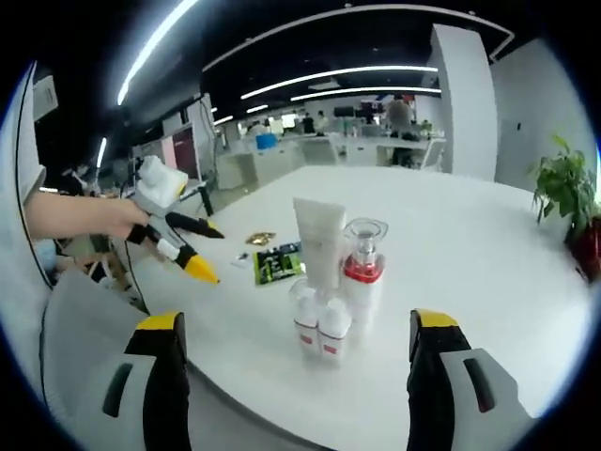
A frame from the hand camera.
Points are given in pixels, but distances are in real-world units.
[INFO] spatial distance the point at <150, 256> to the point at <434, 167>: 2284 millimetres
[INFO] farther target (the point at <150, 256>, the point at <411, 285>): the point at <150, 256>
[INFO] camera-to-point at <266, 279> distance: 376 millimetres
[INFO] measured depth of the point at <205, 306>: 324 millimetres
